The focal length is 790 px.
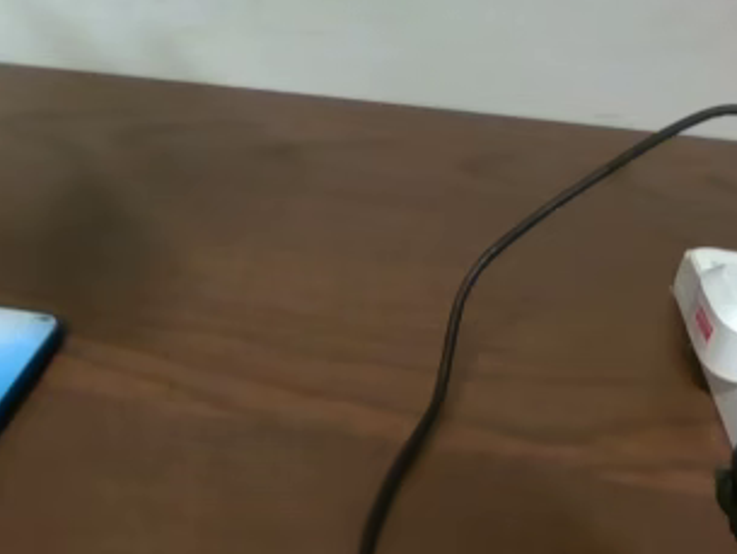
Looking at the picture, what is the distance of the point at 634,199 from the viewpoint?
0.512 metres

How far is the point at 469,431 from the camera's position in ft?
1.104

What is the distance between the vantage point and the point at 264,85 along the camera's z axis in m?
0.608

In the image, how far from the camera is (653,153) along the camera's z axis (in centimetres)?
56.8

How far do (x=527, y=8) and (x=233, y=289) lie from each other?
11.89 inches

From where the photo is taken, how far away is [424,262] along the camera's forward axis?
1.427ft

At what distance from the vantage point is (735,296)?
33.5 cm

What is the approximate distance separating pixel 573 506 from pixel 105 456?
7.15 inches

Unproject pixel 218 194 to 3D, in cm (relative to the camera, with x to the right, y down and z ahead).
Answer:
(-9.3, -5.1, 47.8)

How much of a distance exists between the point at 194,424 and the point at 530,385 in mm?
149

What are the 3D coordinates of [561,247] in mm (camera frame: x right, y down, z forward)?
(110, -17, 460)

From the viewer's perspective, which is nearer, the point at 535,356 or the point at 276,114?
the point at 535,356

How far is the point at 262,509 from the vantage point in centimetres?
29.5

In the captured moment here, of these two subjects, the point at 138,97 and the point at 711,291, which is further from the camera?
the point at 138,97

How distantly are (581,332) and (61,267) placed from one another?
269 millimetres

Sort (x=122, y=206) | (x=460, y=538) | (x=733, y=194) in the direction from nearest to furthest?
(x=460, y=538) → (x=122, y=206) → (x=733, y=194)

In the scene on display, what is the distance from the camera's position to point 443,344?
38.1 centimetres

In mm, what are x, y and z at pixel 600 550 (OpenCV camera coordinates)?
(82, 97, 294)

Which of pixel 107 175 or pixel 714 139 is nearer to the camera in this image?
pixel 107 175

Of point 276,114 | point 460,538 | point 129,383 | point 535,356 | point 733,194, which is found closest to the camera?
point 460,538

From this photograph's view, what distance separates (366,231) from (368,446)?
0.164 m

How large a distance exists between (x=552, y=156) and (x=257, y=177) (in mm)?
207

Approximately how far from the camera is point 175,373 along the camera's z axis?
1.147ft
